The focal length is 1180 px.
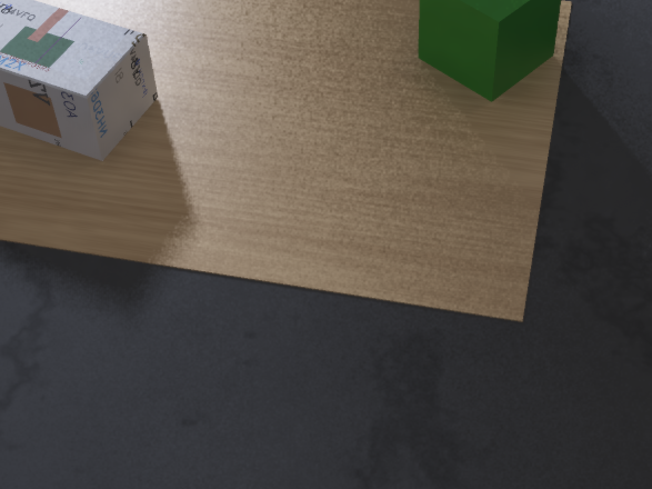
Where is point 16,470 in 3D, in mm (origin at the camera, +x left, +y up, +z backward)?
(111, -81, -426)

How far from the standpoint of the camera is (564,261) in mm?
481

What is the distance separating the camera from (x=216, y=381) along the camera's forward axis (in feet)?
1.471

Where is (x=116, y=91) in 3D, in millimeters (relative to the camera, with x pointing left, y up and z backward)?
(92, 67, -519)

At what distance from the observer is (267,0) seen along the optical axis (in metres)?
0.602

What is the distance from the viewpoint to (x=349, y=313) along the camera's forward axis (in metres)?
0.467

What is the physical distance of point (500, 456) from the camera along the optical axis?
0.422 meters

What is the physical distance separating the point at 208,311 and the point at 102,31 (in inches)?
5.66

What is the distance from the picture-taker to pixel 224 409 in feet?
1.443

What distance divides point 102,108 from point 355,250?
0.127 meters

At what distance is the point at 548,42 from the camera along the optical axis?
55.5 centimetres

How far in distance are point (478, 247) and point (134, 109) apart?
6.69 inches

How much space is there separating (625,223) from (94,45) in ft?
0.795

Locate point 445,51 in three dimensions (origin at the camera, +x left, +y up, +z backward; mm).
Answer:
(-56, 90, -550)

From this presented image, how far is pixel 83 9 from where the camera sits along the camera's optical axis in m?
0.602

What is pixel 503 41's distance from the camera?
0.523 meters
